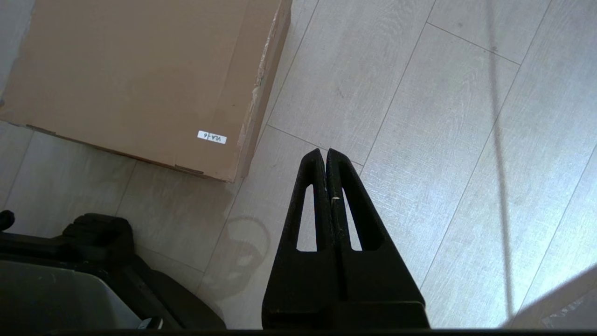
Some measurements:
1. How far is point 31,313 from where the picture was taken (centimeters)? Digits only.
36.2
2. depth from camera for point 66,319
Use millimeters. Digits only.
365
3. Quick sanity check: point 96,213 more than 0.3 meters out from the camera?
Yes.
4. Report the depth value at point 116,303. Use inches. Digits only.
14.5
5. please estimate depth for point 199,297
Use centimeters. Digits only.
63.4
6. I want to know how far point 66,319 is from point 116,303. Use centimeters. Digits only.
6.4
